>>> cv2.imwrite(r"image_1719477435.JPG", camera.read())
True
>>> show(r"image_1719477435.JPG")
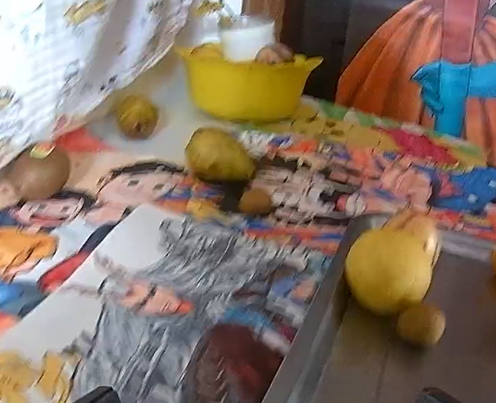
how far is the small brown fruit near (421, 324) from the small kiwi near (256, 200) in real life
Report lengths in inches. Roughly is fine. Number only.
7
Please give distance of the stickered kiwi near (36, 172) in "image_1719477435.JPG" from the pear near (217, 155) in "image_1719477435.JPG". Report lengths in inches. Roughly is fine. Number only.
7
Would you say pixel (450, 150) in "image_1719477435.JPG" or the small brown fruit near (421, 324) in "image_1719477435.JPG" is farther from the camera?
pixel (450, 150) in "image_1719477435.JPG"
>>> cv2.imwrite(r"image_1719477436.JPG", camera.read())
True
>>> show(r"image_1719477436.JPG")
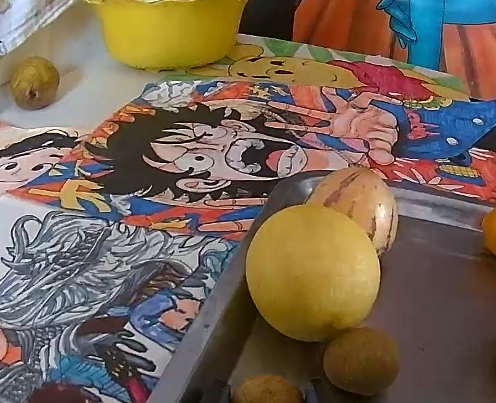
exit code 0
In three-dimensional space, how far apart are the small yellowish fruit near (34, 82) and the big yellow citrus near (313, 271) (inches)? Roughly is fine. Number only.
15
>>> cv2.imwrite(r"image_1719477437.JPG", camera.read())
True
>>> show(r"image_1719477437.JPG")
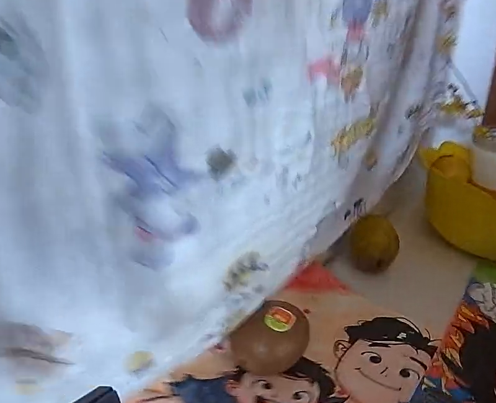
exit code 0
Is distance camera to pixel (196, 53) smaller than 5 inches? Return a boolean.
False
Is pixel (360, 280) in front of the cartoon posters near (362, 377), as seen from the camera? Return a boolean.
False
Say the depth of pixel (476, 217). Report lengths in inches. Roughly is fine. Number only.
19
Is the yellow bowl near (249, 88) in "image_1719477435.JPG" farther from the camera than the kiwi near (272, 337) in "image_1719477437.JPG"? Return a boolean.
True
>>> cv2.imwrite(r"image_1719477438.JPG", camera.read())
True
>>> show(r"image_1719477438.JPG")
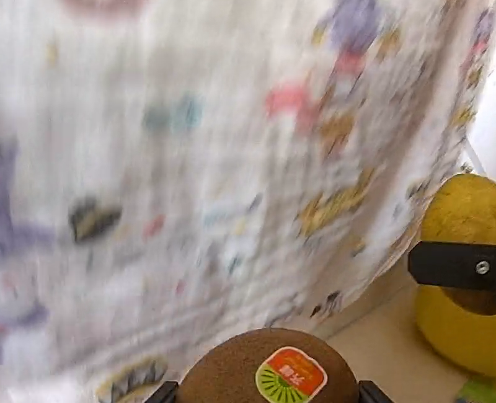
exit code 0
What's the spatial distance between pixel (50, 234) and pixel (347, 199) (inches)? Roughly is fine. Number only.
7
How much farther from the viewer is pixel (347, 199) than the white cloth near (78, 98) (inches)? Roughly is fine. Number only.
5
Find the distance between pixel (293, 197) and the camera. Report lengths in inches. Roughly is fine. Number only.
8
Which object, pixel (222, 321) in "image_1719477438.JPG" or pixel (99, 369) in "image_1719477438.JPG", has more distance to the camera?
pixel (222, 321) in "image_1719477438.JPG"
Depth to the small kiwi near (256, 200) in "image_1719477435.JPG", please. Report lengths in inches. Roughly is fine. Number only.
16
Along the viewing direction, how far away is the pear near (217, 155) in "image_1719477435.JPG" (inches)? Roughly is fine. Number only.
18
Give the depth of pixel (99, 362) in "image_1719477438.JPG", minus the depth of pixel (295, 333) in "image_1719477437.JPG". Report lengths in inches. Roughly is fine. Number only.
-6
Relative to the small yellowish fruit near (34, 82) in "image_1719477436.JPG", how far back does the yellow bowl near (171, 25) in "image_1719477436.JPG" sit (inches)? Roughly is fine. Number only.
3
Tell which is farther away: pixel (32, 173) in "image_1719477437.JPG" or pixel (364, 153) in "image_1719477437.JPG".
pixel (364, 153) in "image_1719477437.JPG"
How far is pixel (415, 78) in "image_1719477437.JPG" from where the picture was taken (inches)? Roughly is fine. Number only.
18
